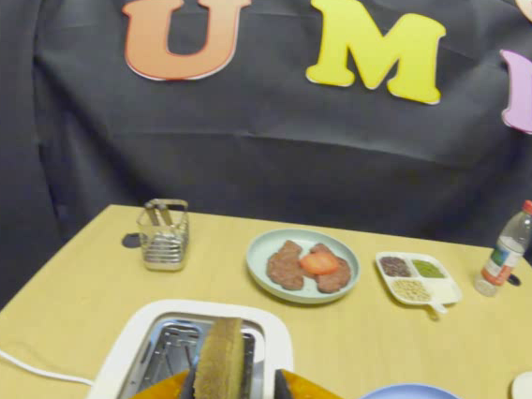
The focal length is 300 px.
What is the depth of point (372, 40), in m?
0.52
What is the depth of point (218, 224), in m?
0.68
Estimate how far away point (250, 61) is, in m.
0.59
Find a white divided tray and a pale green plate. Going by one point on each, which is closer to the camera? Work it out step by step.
White divided tray: at (449, 293), depth ≈ 46.2 cm
Pale green plate: at (261, 266), depth ≈ 52.0 cm
Compare the depths: 46.2 < 52.0
Closer: white divided tray
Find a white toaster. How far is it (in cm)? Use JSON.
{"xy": [278, 340], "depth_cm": 19.5}
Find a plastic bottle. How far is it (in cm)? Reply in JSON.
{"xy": [507, 248], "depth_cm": 41.3}
